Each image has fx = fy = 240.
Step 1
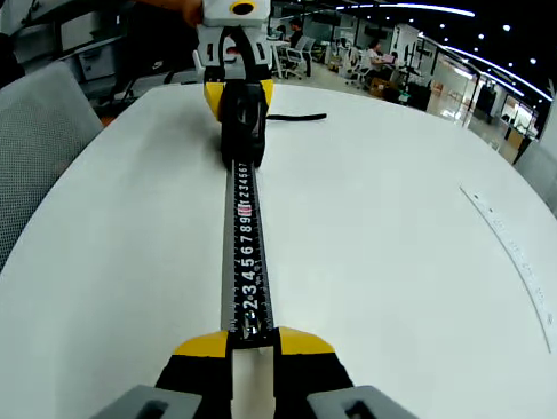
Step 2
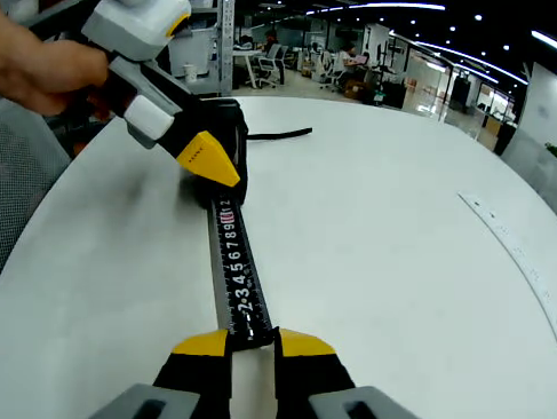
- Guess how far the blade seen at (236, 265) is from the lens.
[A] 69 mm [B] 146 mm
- B
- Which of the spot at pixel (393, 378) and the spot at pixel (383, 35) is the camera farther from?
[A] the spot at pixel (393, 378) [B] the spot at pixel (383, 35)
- B
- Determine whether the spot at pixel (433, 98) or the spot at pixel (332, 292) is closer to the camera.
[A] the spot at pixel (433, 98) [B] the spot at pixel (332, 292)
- B
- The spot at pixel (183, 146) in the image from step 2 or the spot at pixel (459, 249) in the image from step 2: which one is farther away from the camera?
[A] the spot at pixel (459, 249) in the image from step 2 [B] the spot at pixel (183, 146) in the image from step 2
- A
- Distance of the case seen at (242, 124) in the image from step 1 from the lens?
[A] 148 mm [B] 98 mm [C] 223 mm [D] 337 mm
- C
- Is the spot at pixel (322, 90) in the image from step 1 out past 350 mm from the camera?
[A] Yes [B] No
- A
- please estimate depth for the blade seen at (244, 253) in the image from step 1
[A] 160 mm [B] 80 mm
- A
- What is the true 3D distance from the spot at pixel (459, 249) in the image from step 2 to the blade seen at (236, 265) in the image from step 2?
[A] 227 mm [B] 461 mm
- A
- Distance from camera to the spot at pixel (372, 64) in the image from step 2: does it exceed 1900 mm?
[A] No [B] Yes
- B
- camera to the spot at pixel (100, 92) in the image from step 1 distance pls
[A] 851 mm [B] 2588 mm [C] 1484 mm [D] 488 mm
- A
